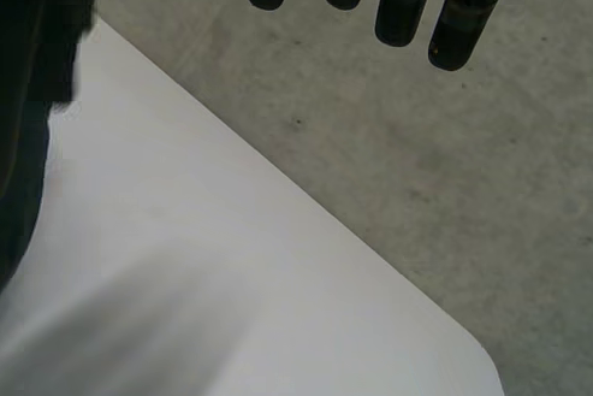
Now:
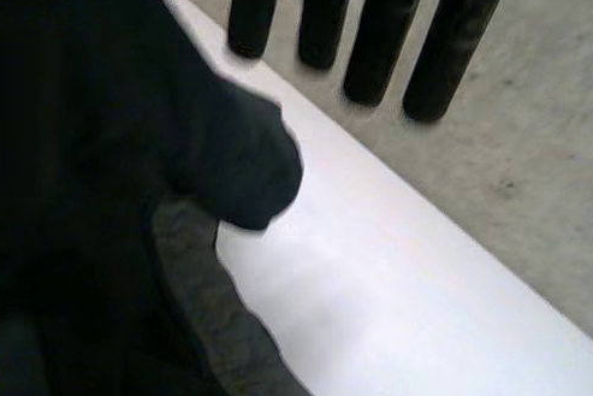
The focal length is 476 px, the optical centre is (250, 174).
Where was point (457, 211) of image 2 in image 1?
[262, 144]
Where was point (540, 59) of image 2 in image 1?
[318, 25]
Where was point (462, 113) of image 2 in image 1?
[264, 65]
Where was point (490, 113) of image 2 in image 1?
[284, 66]
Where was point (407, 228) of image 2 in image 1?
[221, 155]
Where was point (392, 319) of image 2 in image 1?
[206, 216]
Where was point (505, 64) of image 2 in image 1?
[294, 27]
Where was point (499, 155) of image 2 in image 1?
[291, 99]
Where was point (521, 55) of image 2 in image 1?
[305, 21]
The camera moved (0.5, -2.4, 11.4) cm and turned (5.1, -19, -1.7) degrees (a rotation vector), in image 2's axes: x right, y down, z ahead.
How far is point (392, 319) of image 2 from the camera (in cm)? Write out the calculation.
Same point in image 1: (206, 216)
Lens distortion: small
Without the rotation = (206, 216) rotated by (-5.1, 19, 1.7) degrees = (365, 262)
Disparity in y = 262 - 319 = -57 px
Pixels from centre = 262 - 174 = 88 px
Depth = (focal length * move down - pixels from centre * move ahead) / disparity = (476 * (-2.4) - 88 * 11.4) / (-57) = (-1142.4 - 1003.2) / (-57) = -2145.6 / (-57) = 37.6 cm
